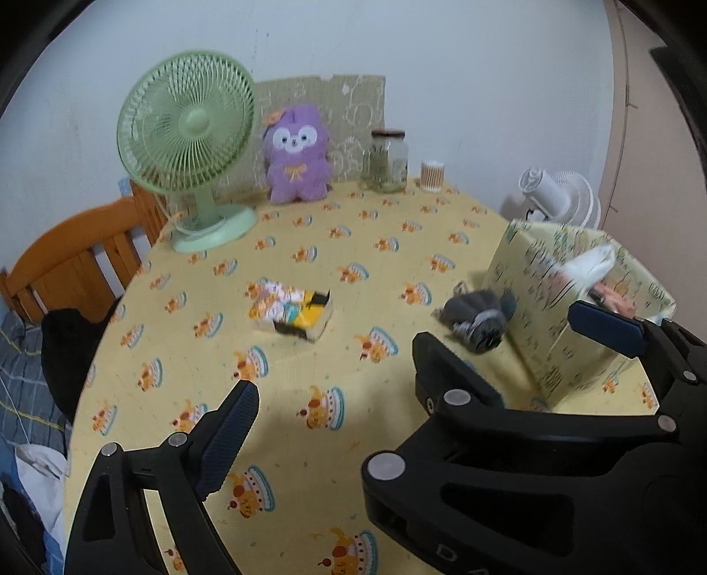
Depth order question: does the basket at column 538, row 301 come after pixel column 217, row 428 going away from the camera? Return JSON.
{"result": true}

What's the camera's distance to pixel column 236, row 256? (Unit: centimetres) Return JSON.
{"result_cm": 37.6}

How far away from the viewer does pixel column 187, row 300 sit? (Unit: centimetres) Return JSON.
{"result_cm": 30.1}

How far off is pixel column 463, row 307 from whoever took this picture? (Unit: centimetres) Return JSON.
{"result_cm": 23.6}

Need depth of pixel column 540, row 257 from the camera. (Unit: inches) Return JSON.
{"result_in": 7.3}

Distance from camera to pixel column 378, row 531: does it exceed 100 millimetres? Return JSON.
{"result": true}

